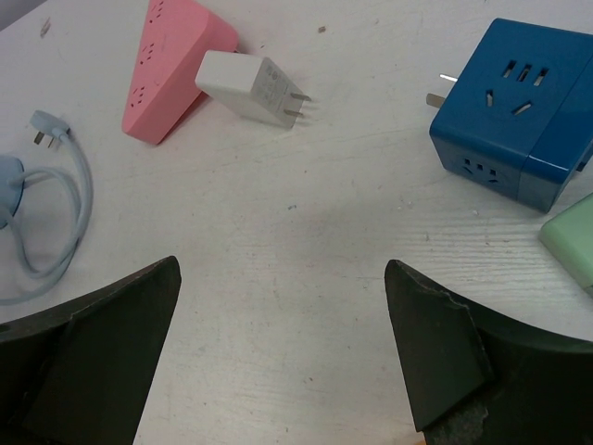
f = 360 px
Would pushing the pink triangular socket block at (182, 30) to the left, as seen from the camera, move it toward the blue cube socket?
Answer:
no
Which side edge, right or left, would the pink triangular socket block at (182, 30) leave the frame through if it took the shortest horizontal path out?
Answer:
left
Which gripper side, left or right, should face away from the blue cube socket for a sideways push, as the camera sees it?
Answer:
left
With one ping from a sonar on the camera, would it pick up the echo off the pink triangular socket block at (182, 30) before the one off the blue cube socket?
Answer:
no
